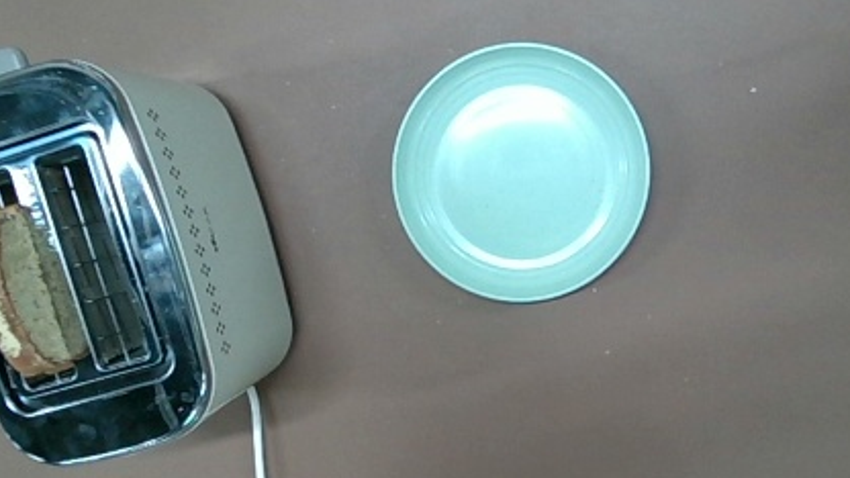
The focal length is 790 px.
the pale mint-green plate est. width:
19.7 cm.
more remote of the toaster and the pale mint-green plate:
The pale mint-green plate.
spatial distance the slice @ column 17, row 278 to the pale mint-green plate @ column 522, row 160:
35.8 cm.
the slice @ column 17, row 278 depth estimate:
46.3 cm.
